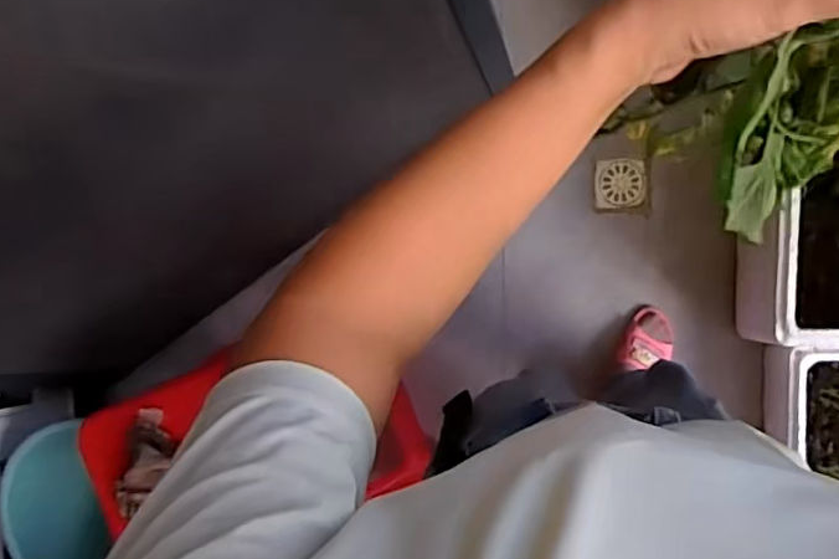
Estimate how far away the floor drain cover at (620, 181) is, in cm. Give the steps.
Endpoints: (593, 184), (648, 184)
True size ≈ 10.0 cm
Apparent size = 648 - 593 = 55 px
Focal length ≈ 730 px
Depth = focal length · true size / apparent size = 730 · 10.0 / 55 = 132.7 cm
